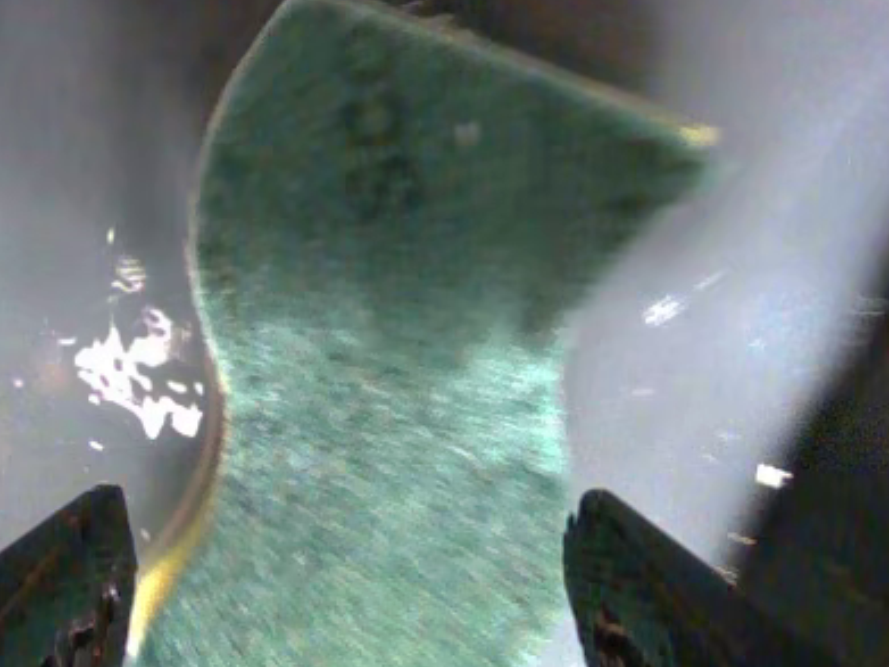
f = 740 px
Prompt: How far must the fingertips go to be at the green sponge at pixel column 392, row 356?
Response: 3.1 cm

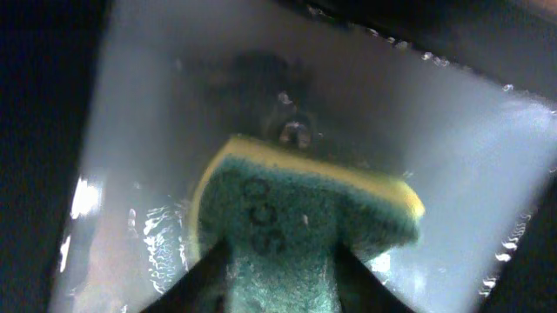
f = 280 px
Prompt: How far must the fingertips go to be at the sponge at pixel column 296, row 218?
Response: 2.3 cm

